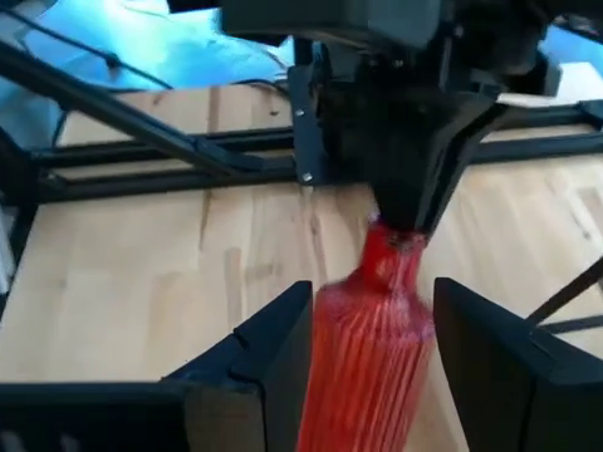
### Distance of the spot at [474, 220] from the lens? A rough figure will do.
Maybe 45 centimeters.

### Tell me if the spot at [588, 318] is nearer to the camera than 60 centimeters. Write 1 for yes and 0 for no.
1

### Tell me the distance between the camera and the spot at [44, 242]. A rough figure will do.
46 centimeters from the camera.

### What's the z-distance of the spot at [250, 237] from the camera? A rough figure will do.
That's 45 centimeters.

### what's the real distance the spot at [44, 242] to the spot at [250, 237]
A rough figure will do.
My estimate is 22 centimeters.

### Estimate the distance from the camera to the spot at [84, 143]. A rough figure will do.
The spot at [84, 143] sits about 51 centimeters away.

### What depth would a depth sensor at the camera report for the spot at [592, 99]? A rough figure will do.
Approximately 54 centimeters.

### Say the depth of the spot at [175, 232]. A rough figure will do.
Depth: 46 centimeters.

